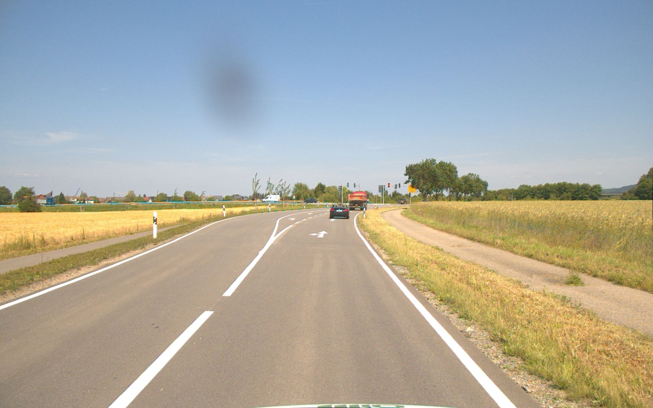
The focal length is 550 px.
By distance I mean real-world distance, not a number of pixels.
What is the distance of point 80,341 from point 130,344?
558mm

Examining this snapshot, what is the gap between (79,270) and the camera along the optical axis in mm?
11649

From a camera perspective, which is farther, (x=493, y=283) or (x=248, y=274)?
(x=248, y=274)

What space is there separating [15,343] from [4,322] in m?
1.32

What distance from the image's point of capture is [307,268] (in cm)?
1233

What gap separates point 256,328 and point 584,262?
10971 mm

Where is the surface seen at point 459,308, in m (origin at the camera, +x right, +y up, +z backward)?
(1.88, -1.52, -8.10)

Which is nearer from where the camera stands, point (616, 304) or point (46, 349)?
point (46, 349)

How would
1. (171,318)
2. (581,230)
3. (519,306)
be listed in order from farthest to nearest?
(581,230)
(519,306)
(171,318)

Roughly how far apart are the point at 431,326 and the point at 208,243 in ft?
43.8

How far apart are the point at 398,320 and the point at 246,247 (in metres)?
11.5

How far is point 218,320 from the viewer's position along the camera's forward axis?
692 cm

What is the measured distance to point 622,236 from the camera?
645 inches

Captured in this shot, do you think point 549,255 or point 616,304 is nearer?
point 616,304

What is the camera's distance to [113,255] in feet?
47.3

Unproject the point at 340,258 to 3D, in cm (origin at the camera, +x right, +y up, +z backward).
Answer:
(24, -149, -1472)

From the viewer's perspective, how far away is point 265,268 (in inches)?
483

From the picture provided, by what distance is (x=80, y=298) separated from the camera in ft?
27.7

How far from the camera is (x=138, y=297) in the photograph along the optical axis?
842cm

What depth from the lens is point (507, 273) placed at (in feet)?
42.2

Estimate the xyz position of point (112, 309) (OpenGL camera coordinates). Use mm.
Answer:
(-3063, -1446, -7679)

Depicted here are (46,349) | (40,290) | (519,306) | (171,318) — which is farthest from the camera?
(40,290)

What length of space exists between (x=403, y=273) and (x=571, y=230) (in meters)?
10.5
